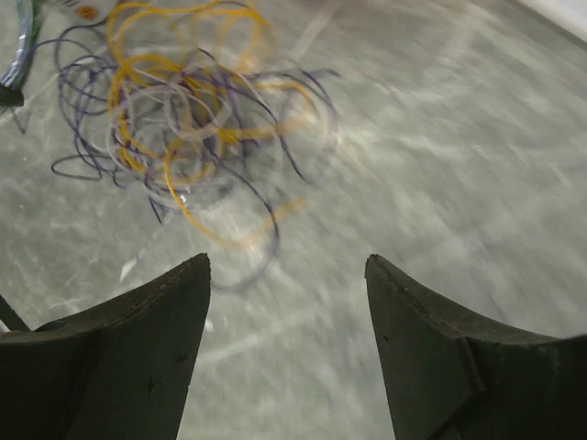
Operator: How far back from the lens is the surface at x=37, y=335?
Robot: 2.6 in.
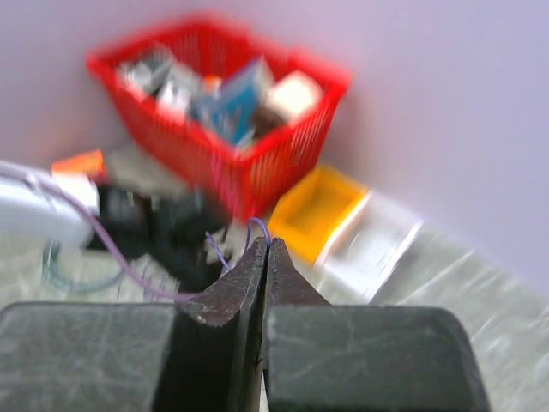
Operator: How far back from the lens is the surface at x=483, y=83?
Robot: 20.0 in.
